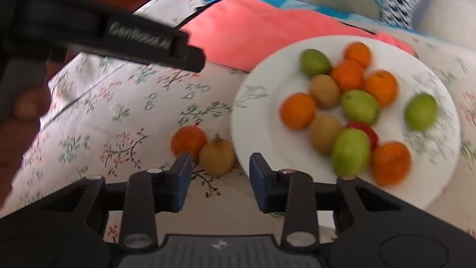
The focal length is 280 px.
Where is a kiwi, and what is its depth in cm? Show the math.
Pixel: (218, 155)
Endpoints: (204, 169), (232, 145)
Size in the image = √((232 − 204)² + (169 − 145)²) = 37 px
Physical size ≈ 2.9 cm
Depth = focal length × physical size / size in the image = 280 × 2.9 / 37 = 21.9 cm
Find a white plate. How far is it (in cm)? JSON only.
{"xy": [252, 104], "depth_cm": 24.7}
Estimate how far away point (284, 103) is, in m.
0.222
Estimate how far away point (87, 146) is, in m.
0.280
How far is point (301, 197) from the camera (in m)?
0.076
